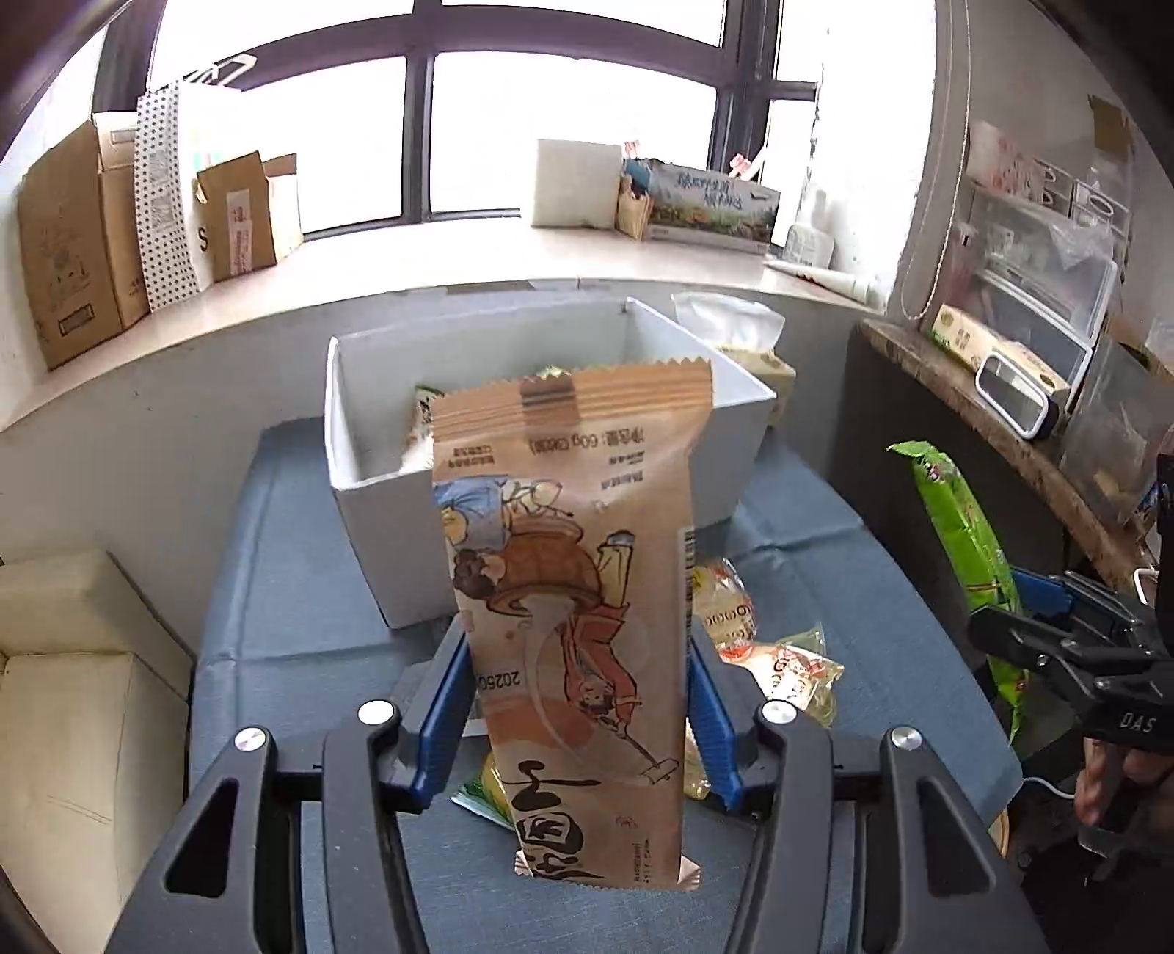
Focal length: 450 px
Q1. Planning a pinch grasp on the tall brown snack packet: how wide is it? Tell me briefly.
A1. 5.3 centimetres, roughly.

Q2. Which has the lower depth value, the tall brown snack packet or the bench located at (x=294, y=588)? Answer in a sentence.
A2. The closer one is the tall brown snack packet.

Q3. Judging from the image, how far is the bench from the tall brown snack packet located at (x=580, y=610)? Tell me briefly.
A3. Around 27.9 centimetres.

